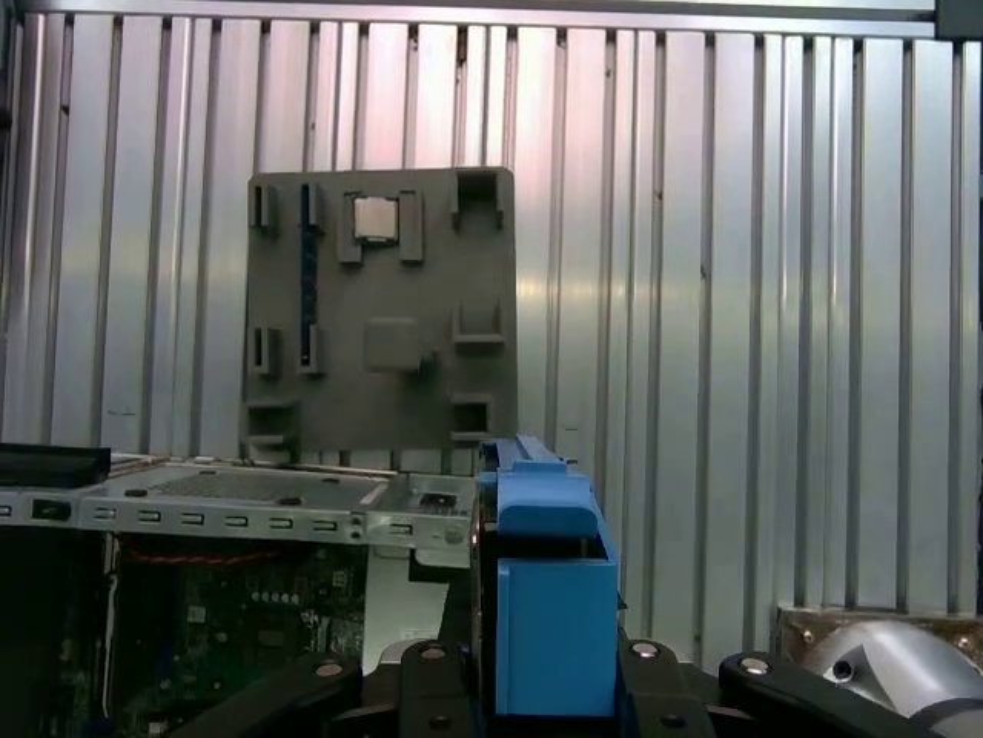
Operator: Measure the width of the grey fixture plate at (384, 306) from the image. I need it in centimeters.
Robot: 20.9 cm.
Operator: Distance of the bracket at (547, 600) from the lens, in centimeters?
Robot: 10.9 cm.
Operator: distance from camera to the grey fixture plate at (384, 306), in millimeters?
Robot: 472 mm.
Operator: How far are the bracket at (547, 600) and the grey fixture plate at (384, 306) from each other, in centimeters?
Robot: 38.6 cm.
